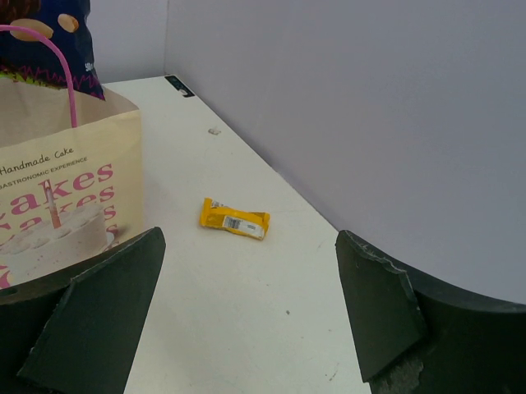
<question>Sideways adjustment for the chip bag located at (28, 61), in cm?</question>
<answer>19.7 cm to the left</answer>
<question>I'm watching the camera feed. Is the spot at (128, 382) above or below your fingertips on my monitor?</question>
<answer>below</answer>
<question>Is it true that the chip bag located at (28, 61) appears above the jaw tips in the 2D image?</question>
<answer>yes</answer>
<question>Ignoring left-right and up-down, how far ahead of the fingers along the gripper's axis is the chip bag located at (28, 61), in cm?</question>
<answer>about 18.3 cm</answer>
